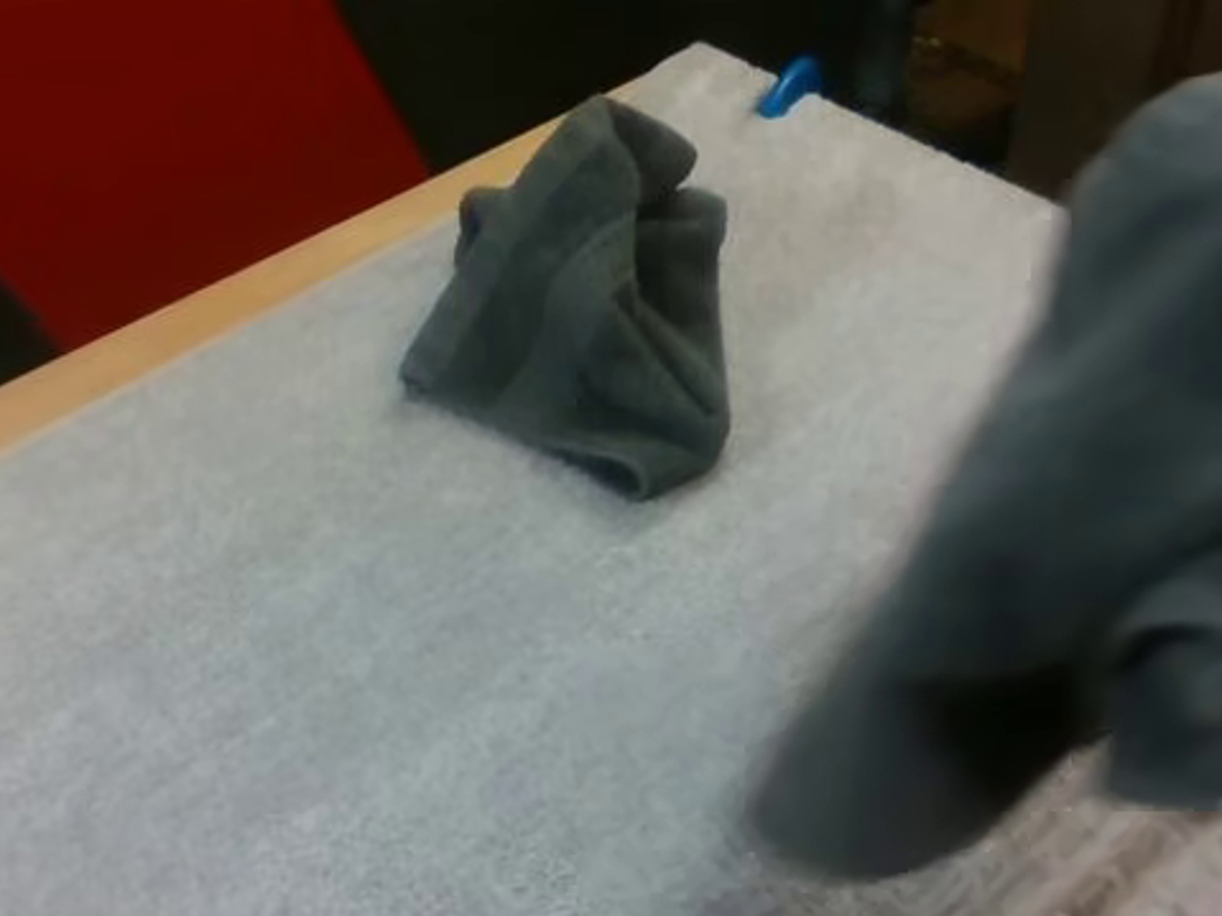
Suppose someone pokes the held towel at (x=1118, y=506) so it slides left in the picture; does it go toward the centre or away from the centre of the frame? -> Toward the centre.
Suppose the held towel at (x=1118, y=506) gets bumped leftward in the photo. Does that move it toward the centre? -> Yes.
